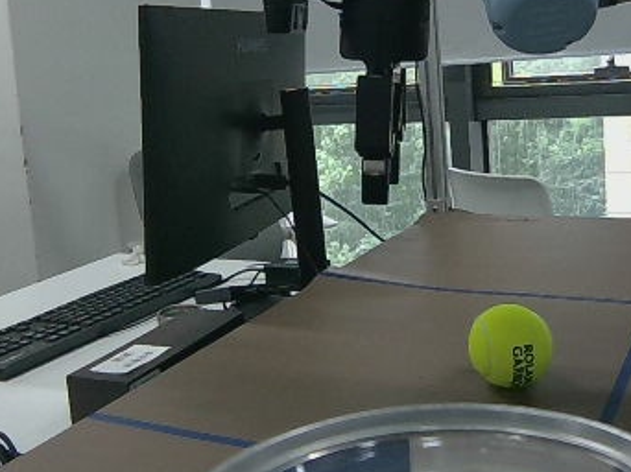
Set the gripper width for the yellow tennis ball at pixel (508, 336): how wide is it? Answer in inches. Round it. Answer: 3in
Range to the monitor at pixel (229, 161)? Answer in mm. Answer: 1129mm
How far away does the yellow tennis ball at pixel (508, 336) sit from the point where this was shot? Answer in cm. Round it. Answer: 69cm
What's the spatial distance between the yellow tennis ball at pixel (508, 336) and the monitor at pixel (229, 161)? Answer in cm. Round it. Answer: 55cm
